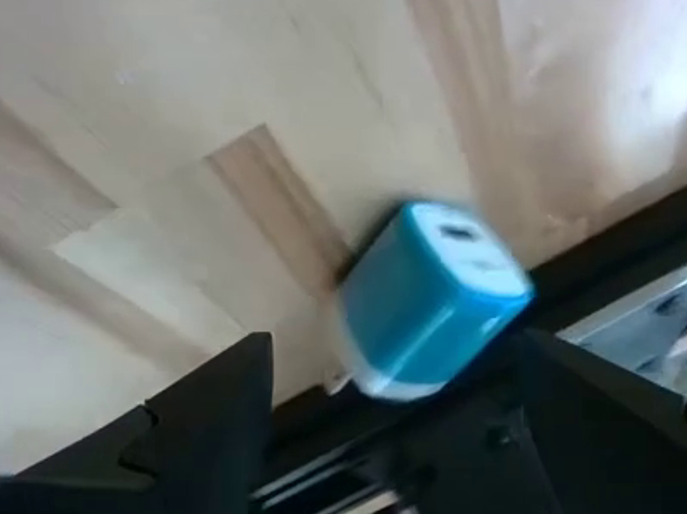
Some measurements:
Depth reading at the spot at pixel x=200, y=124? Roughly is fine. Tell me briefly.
Maybe 95 mm.
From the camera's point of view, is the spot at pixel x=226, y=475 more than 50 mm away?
yes
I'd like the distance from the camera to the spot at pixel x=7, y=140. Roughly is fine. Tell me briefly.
Roughly 86 mm.
